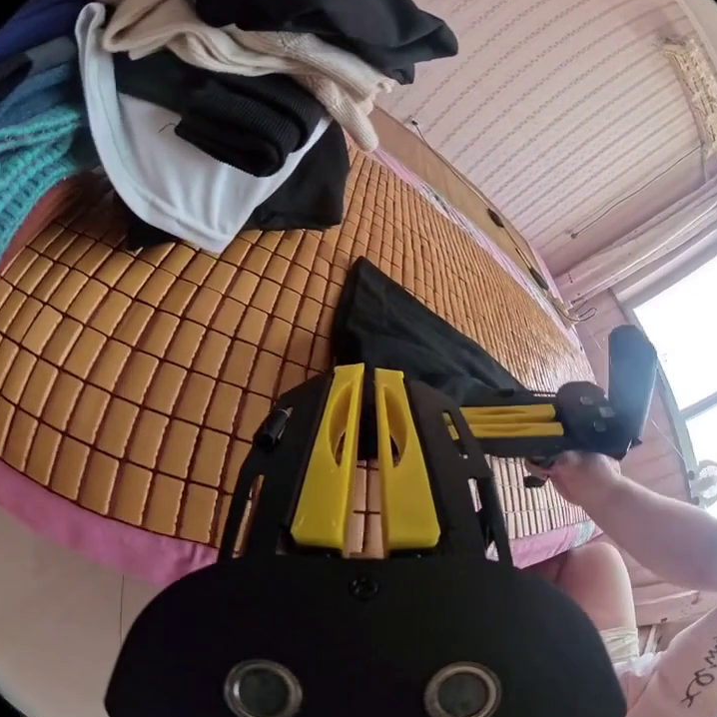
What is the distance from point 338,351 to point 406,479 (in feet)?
0.792

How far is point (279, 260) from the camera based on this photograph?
32.1 centimetres

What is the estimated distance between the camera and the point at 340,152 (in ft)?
0.978

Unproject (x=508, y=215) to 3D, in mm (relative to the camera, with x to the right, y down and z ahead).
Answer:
(1170, -1145, 1861)

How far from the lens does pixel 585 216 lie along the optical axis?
1.684 m

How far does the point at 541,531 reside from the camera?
1.250 ft

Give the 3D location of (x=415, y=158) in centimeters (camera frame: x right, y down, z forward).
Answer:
(24.1, -88.9, 104.8)

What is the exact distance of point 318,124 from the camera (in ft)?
0.659

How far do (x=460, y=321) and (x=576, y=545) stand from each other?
0.712 meters

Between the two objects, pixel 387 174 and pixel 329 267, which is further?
pixel 387 174

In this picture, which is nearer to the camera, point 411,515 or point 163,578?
point 411,515

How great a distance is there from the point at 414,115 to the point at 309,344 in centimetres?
194.1

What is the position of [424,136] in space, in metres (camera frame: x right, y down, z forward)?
(0.417, -1.480, 1.496)

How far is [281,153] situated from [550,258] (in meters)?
2.714

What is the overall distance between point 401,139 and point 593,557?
5.798 feet

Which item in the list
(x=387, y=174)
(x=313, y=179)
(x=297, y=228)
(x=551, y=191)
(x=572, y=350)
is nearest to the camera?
(x=313, y=179)

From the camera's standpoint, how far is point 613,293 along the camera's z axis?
5.711ft

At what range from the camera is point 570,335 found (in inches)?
52.52

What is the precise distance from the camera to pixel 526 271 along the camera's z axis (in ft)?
4.170

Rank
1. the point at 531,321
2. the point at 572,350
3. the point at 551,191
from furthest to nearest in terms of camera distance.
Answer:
the point at 551,191, the point at 572,350, the point at 531,321

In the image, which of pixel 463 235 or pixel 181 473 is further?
pixel 463 235

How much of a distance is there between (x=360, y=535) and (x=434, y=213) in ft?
2.834

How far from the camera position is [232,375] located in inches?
9.14
